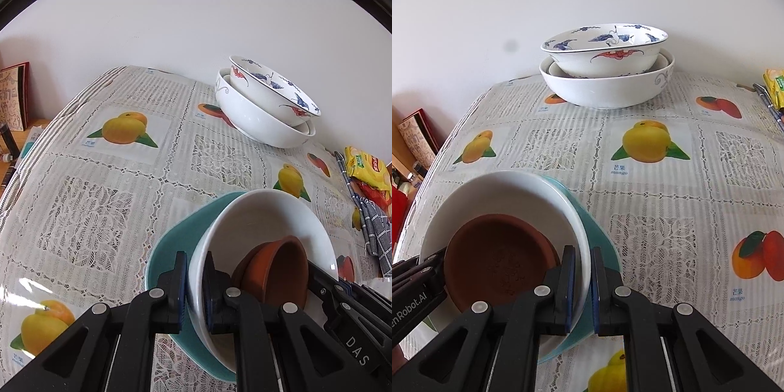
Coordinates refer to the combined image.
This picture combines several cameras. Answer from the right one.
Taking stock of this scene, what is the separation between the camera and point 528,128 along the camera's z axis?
0.884ft

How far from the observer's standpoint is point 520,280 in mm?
112

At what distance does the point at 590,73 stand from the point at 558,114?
8.6 centimetres

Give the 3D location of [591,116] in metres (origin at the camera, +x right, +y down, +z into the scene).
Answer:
(0.005, -0.109, 0.263)

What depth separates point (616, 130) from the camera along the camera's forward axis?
0.760ft

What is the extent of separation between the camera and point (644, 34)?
238 mm

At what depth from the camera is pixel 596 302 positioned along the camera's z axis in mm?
75

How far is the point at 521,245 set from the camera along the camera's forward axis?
116 millimetres

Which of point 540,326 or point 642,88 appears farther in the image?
point 642,88

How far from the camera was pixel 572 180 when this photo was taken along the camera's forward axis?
20.9 centimetres

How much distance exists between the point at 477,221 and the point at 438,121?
0.63 metres

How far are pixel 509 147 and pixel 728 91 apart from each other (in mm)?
400

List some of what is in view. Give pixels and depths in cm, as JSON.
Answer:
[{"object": "brown bowl", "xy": [496, 262], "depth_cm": 11.5}]

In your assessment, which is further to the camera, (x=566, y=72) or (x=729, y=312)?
(x=566, y=72)

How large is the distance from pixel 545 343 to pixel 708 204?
180 millimetres

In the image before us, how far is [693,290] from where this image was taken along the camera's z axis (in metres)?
0.14

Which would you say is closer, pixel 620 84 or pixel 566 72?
pixel 620 84

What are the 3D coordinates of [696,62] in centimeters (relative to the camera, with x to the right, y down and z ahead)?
(22.3, -27.4, 30.1)
